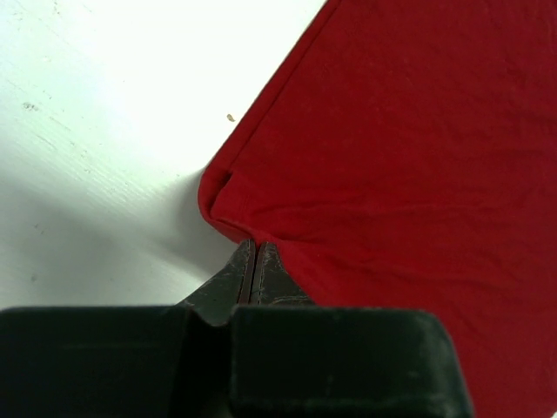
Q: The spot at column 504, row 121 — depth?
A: 0.346 meters
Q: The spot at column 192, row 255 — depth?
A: 0.252 meters
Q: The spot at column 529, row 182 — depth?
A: 0.379 meters
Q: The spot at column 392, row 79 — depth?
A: 0.287 meters
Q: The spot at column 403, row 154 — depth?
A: 0.302 meters
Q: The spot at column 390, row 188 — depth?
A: 0.303 meters
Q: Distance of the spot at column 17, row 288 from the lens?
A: 0.213 meters
